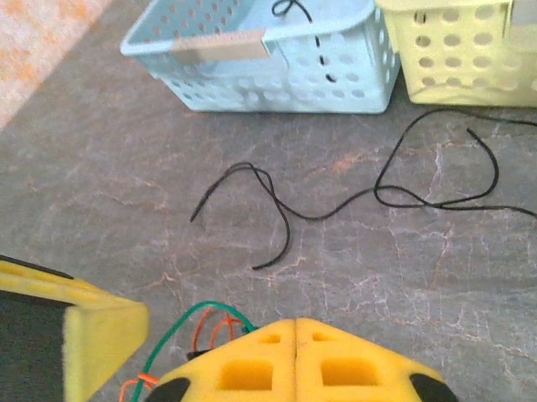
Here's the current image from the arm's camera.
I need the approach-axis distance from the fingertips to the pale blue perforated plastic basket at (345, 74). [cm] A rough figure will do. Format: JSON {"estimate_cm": 17}
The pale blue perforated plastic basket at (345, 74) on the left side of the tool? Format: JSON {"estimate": false}
